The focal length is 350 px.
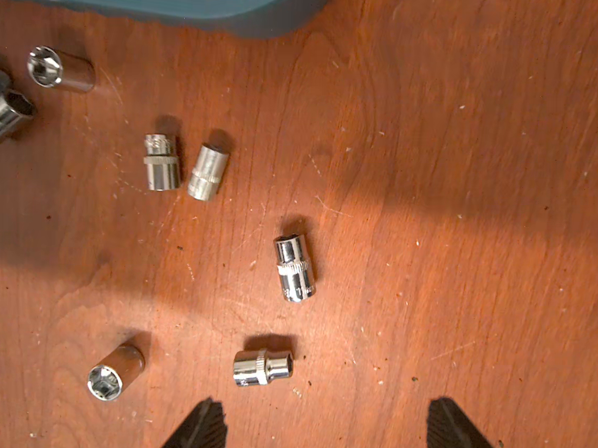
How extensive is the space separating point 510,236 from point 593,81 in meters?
0.073

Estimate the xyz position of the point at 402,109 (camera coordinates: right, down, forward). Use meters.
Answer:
(0.049, -0.050, 0.163)

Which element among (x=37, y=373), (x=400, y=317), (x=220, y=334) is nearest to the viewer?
(x=400, y=317)

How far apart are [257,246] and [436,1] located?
137 millimetres

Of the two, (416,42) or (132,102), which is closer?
(416,42)

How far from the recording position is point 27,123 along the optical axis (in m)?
0.200

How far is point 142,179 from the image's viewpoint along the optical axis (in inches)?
7.64

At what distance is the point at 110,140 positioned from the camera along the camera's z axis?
7.62 inches

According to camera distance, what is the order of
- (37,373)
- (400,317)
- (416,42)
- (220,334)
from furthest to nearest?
(37,373), (220,334), (400,317), (416,42)

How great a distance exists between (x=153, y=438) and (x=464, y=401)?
18.2 centimetres

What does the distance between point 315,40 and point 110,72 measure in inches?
4.11

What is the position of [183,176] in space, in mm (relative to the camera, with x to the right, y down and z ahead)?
(-58, -23, 189)

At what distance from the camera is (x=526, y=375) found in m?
0.172

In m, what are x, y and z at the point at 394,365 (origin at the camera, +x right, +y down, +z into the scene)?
(0.051, 0.070, 0.185)

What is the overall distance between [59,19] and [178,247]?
0.120 metres

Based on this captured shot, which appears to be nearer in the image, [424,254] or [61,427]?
[424,254]

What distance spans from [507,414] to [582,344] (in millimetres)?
51

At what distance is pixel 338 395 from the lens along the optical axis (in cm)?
19.5

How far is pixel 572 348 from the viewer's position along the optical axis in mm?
165

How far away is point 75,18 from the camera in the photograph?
18.6cm

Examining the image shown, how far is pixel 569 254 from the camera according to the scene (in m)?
0.158

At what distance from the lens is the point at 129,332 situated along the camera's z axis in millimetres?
212
